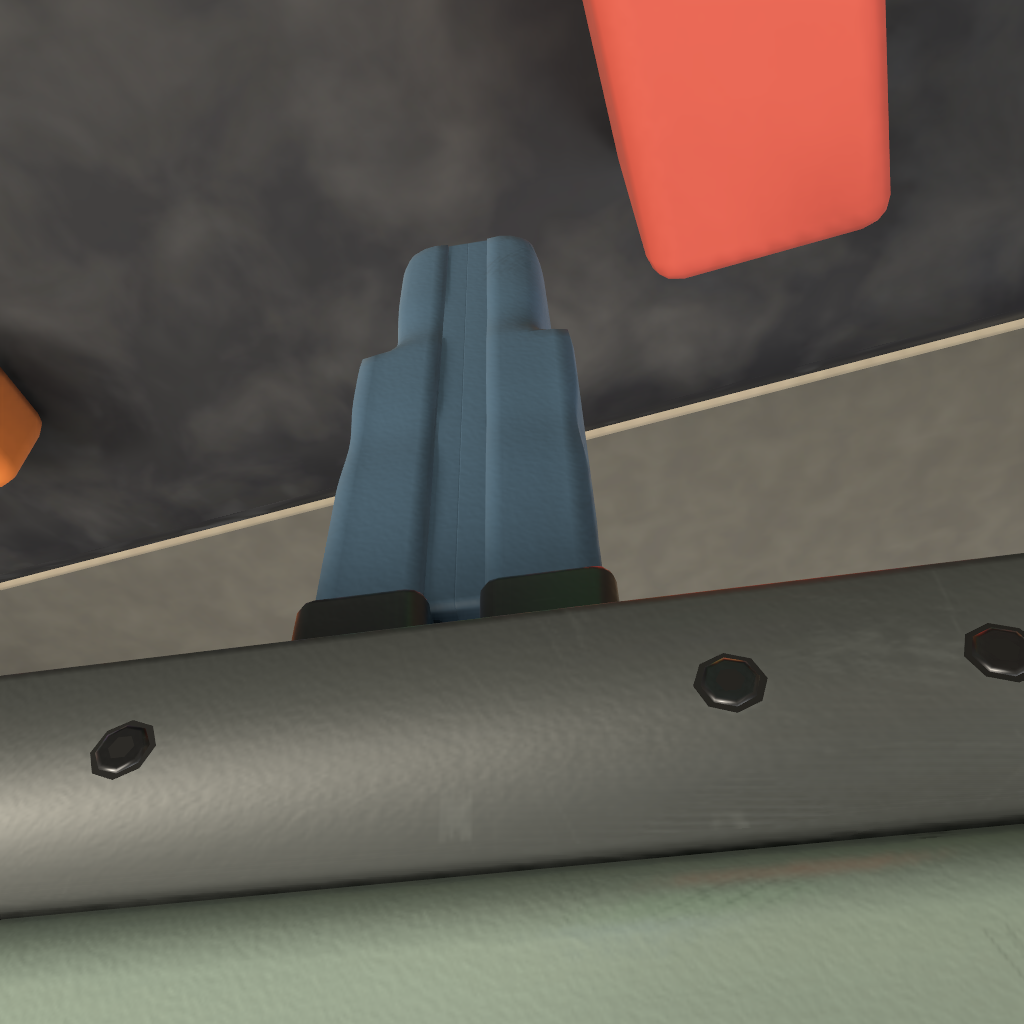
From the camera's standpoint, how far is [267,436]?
14.11 inches

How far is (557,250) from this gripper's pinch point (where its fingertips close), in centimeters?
17.0

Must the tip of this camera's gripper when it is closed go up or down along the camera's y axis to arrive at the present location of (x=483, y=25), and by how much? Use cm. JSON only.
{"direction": "up", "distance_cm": 10.7}

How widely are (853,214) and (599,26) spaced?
74 mm

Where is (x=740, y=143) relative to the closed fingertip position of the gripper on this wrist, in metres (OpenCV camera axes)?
(0.056, -0.052, 0.057)

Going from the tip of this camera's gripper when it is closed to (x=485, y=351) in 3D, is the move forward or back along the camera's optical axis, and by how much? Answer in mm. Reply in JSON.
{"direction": "back", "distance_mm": 33}

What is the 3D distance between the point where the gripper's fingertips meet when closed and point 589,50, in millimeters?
158

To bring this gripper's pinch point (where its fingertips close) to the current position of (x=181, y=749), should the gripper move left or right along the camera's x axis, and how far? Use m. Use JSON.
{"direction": "left", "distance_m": 0.019}

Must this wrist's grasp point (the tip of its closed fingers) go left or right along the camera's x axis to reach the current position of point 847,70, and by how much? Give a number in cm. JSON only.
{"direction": "right", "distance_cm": 7.6}

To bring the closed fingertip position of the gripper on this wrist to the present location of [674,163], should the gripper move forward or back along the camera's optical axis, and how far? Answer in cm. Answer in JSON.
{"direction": "forward", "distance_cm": 5.9}

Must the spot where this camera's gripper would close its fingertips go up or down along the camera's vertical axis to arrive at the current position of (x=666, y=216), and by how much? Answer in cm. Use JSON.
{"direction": "up", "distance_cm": 3.9}

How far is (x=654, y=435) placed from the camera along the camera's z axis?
1.092 metres

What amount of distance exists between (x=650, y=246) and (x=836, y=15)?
0.203 feet

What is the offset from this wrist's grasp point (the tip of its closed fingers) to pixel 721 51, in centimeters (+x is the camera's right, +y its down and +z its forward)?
(4.9, -6.6, 4.4)

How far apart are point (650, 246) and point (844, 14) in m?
0.063

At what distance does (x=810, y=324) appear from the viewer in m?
0.332

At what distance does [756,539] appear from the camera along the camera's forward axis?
1.211 m

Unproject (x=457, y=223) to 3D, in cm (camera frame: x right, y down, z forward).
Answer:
(-1.8, -9.5, 30.2)

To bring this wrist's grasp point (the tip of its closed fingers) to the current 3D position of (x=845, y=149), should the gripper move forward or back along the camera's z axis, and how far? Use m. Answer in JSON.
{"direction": "forward", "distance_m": 0.058}

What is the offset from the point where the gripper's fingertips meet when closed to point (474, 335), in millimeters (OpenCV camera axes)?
(0, 8, -30)
